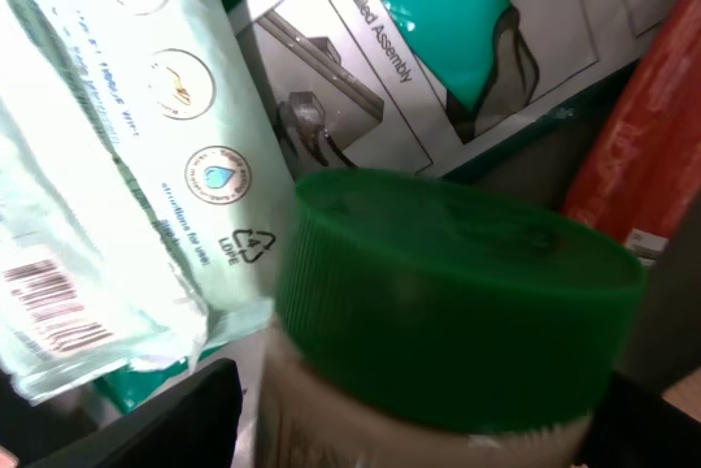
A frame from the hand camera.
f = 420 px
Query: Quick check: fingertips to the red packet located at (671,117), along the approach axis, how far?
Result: 2.8 centimetres
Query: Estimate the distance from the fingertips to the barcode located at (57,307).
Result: 7.7 centimetres
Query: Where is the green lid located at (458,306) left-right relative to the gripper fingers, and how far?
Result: right 0.9 centimetres
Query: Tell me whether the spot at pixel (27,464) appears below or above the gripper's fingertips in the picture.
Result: below
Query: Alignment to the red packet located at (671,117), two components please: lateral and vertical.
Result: right 6.3 centimetres, then up 5.4 centimetres
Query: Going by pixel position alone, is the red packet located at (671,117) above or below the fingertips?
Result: above
